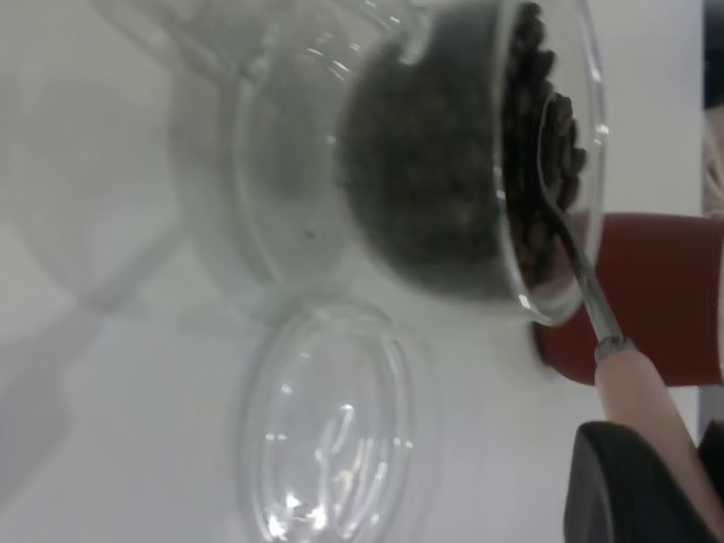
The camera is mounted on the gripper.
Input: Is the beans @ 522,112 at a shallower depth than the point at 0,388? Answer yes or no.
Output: no
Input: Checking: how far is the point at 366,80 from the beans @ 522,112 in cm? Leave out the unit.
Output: 4.1
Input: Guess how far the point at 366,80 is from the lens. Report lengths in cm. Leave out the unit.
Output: 20.5
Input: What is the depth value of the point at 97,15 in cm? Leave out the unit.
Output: 18.9
